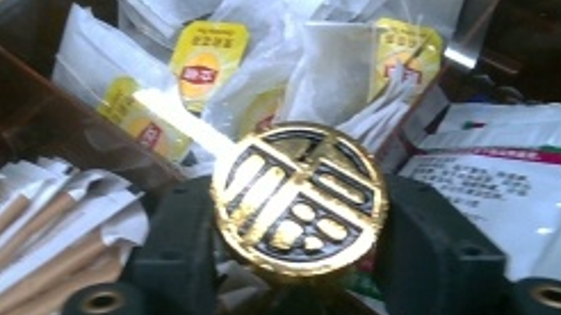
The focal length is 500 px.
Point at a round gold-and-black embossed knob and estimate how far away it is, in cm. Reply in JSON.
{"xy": [299, 199], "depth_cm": 9.1}
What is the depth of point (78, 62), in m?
0.167
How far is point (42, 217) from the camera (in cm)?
14.7
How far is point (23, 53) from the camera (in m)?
0.165
